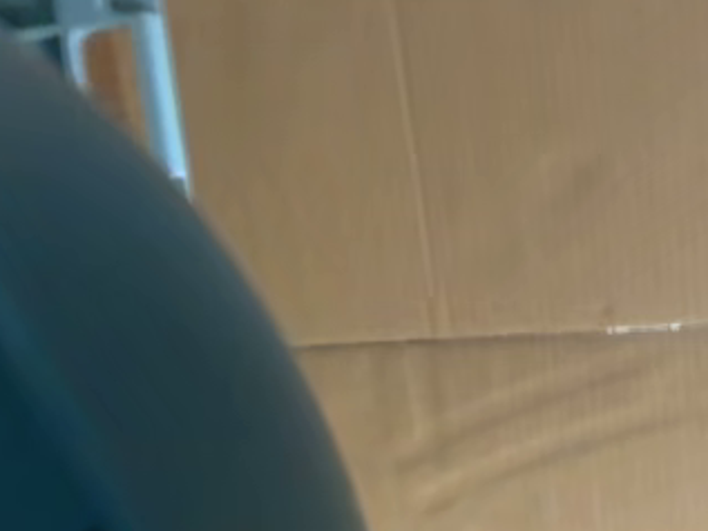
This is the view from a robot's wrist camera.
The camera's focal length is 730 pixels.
Question: In this photo, does the spot at [490, 217] lie less than 0.76 m from the point the shot was taken from?
Answer: Yep

Question: The spot at [329, 407] closer than 1 m to the lens?
Answer: Yep

Question: What is the depth value of the spot at [510, 413] (metres)? Leave out the unit.
Answer: 0.398

Question: How far into the scene is the spot at [561, 411], counting from the camera (metres)? Leave out the unit.
Answer: 0.387

Question: Which is nearer to us in this shot, the spot at [338, 382] or the spot at [90, 23]?
Answer: spot at [90, 23]

Question: Say the depth of the spot at [588, 271]. Give it in metres. Leave out the unit.
Answer: 0.366

